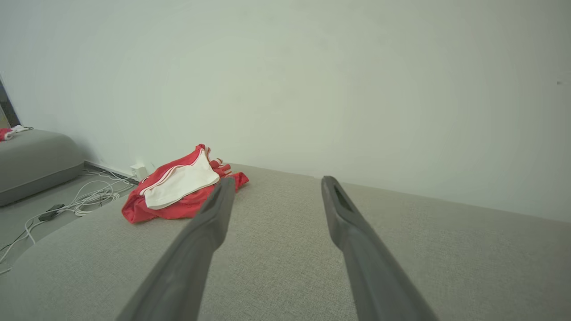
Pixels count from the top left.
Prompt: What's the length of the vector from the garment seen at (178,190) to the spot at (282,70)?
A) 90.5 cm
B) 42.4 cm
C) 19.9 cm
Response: B

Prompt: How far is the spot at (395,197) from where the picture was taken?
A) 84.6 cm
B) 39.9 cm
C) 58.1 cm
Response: B

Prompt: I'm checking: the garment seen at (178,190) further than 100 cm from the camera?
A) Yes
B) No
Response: B

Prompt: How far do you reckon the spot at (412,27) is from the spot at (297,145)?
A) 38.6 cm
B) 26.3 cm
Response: A

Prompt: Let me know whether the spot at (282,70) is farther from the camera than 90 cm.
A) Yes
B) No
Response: B

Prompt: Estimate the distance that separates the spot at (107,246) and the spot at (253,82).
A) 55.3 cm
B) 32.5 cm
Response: A

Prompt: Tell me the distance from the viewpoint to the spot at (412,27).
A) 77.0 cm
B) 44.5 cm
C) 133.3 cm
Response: B

